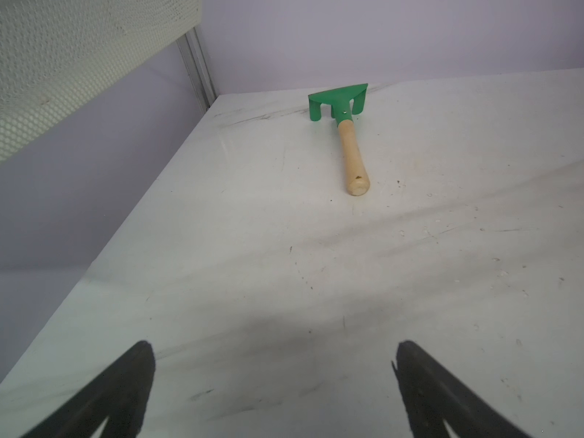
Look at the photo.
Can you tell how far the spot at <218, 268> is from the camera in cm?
21.7

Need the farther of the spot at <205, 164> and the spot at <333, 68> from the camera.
spot at <333, 68>

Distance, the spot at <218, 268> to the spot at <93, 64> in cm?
16.1

